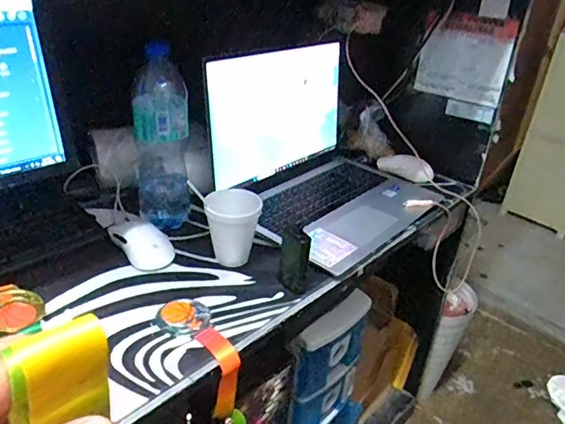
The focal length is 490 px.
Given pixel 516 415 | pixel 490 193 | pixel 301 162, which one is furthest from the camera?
pixel 490 193

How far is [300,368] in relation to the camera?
0.799 m

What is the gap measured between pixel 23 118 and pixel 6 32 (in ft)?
0.358

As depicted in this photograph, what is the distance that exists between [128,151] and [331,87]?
0.440 meters

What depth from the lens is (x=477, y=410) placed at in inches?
52.35

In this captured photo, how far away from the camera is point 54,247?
2.229 ft

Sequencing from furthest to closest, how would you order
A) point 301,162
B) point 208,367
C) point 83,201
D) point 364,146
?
point 364,146, point 301,162, point 83,201, point 208,367

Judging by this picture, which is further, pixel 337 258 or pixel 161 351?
pixel 337 258

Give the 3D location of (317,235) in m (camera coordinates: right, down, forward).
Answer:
(0.054, 0.036, 0.742)

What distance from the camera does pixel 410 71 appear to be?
1036mm

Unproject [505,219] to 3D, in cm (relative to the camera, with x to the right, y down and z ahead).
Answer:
(94.7, 3.3, 207.1)

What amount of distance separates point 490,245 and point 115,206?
162.6 centimetres

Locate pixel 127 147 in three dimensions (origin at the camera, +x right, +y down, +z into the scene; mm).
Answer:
(-249, -103, 783)

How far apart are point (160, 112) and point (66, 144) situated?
0.493ft

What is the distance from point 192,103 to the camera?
735 millimetres

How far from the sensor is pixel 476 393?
1.364 metres

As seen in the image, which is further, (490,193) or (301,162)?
(490,193)

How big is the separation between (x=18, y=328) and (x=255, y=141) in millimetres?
510

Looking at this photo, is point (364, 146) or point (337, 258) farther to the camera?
point (364, 146)

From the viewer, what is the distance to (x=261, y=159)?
89.6 centimetres

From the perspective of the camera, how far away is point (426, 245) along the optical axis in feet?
2.996

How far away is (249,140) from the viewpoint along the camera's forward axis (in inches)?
35.21

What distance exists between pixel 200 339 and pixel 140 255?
0.585 feet
